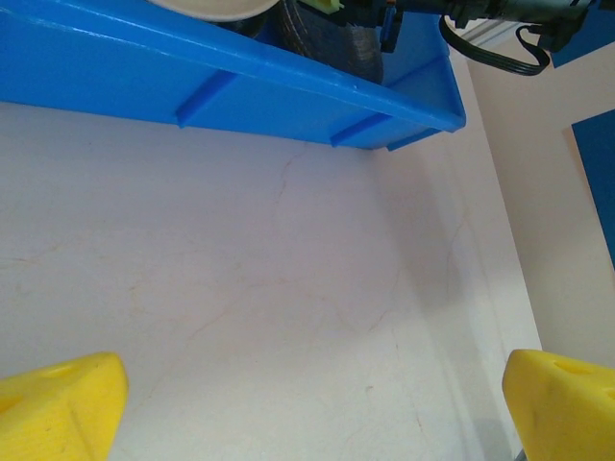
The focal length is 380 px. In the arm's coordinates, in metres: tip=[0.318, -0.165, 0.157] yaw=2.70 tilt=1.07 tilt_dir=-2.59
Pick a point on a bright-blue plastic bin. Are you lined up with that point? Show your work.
Bright-blue plastic bin: pixel (118, 58)
Where the gripper would land if lowered straight down: (114, 375)
Error right in the picture ≈ -0.045 m
Error up in the picture ≈ 0.125 m
Picture right, in the arm's axes = (cos(yaw), sin(yaw)) = (cos(2.70), sin(2.70)) = (-0.904, 0.427)
Picture up, in the arm's axes = (-sin(yaw), cos(yaw)) = (-0.427, -0.904)
Move = error right · picture right + error up · picture up = -0.045 · (-0.904, 0.427) + 0.125 · (-0.427, -0.904) = (-0.013, -0.132) m
Target = tip + move = (0.318, -0.165) + (-0.013, -0.132) = (0.305, -0.297) m
Distance to move = √((-0.013)² + (-0.132)²) = 0.133 m
Lined up (within 0.02 m)? 0.133 ≥ 0.02, so no
